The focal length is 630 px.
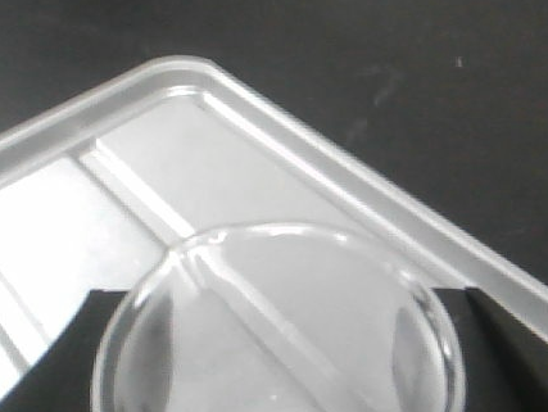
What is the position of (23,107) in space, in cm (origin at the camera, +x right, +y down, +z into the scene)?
(-8.3, -3.3, 21.2)

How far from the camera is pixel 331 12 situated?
9.86 inches

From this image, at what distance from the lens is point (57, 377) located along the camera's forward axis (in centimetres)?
8.9

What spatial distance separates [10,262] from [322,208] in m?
0.081

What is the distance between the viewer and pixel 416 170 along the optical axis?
0.621 feet

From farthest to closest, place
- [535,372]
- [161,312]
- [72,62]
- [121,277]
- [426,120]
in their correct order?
[72,62] > [426,120] > [121,277] > [161,312] > [535,372]

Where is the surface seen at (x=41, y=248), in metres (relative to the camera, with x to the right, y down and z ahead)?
(-0.059, 0.011, 0.165)

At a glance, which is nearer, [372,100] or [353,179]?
[353,179]

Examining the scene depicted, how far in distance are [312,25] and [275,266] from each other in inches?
6.13

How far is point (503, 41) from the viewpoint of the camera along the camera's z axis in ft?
0.773

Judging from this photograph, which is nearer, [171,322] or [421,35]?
[171,322]

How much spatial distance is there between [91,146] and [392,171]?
3.56 inches

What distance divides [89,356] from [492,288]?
0.103m

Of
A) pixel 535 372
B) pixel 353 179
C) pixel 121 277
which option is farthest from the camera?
pixel 353 179

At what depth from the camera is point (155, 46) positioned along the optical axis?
235mm

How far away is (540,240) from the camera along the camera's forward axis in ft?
0.565

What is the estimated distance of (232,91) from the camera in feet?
0.675

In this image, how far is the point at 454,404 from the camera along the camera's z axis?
0.085 meters

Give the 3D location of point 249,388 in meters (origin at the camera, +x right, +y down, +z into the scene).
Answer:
(-0.004, 0.033, 0.119)

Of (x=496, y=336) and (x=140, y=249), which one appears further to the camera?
(x=140, y=249)

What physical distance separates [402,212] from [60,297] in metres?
0.090

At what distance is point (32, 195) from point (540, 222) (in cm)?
14.1

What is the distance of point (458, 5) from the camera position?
25.3cm
